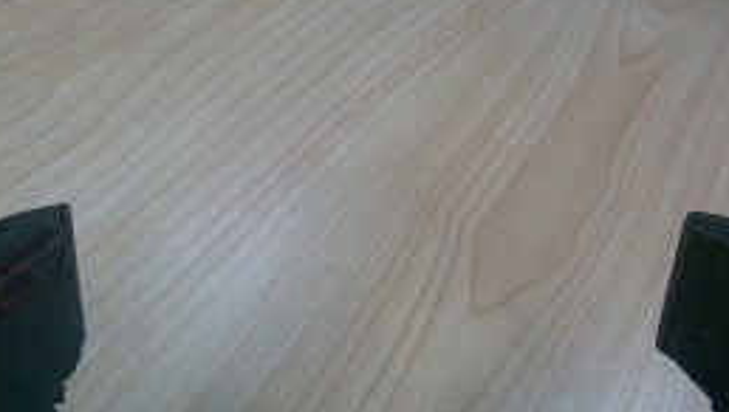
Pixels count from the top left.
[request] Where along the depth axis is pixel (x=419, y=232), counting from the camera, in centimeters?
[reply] Its depth is about 15.5 cm.
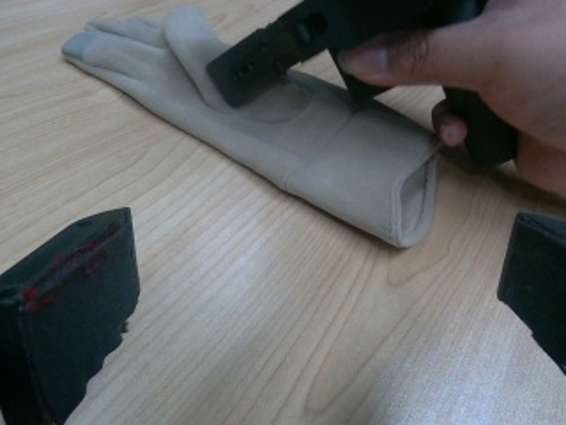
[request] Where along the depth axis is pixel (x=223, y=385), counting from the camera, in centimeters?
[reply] Its depth is about 11.9 cm.
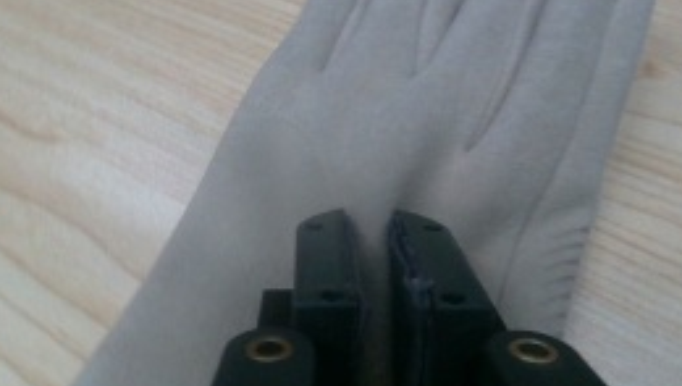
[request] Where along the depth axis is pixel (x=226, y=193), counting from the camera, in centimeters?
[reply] Its depth is about 11.1 cm.
